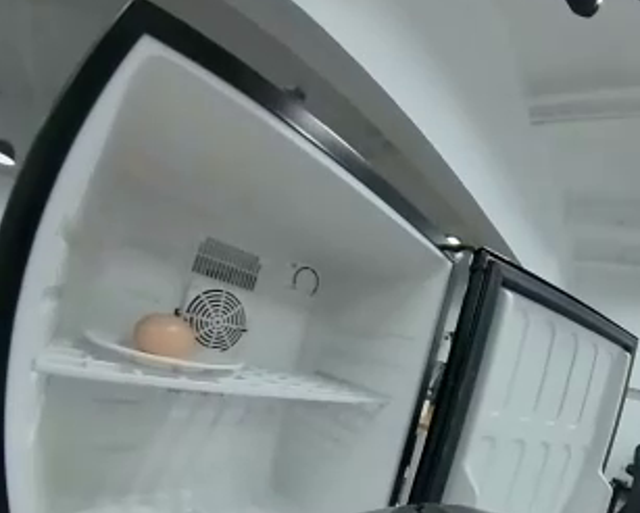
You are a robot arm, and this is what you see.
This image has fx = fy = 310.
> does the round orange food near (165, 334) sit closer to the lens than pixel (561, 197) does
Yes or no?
yes
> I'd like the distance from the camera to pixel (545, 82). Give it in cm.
216.2 centimeters
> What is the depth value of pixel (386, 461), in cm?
33.1 centimeters
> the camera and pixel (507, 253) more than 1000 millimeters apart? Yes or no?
yes
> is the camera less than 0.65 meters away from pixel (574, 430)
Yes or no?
yes
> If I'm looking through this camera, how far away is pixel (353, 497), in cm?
34.5 centimeters
